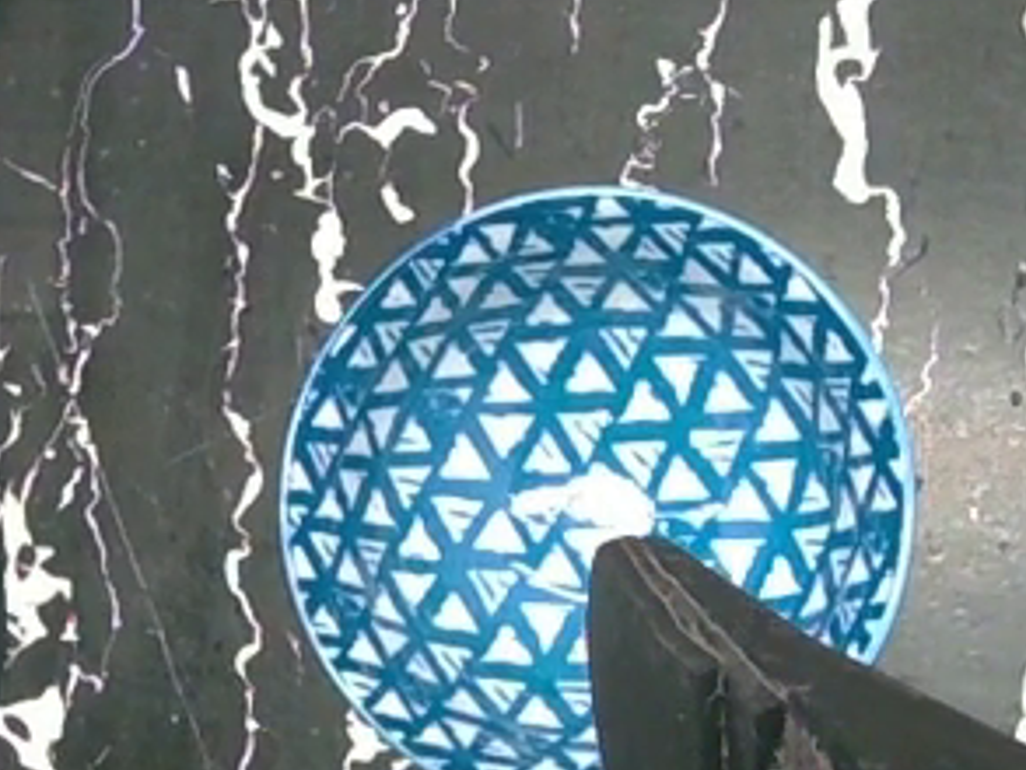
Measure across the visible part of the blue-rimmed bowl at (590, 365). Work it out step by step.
Real span ≈ 11.6 cm
Edge pixels: (317, 643), (860, 323)
Apparent span = √((860 - 317)² + (643 - 323)²) = 630 px
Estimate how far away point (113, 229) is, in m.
0.368
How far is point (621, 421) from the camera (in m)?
0.298
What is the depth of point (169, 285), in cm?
36.1
